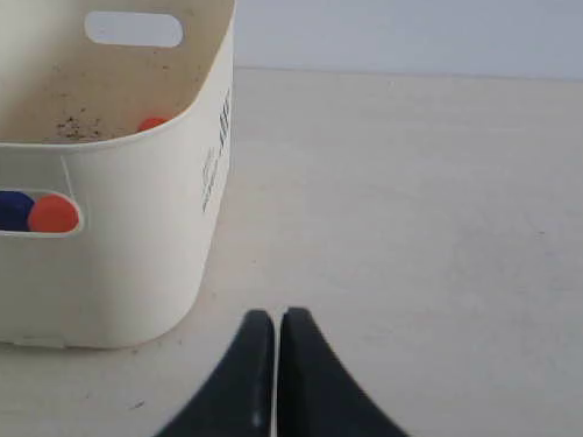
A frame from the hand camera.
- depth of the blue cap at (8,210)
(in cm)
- 39.2 cm
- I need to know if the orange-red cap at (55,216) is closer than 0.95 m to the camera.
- yes
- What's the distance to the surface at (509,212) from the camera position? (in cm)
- 43.7 cm
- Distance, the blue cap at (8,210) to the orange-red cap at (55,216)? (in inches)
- 1.5 in
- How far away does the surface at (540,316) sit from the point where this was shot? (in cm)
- 35.4 cm
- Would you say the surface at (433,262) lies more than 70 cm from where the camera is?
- no
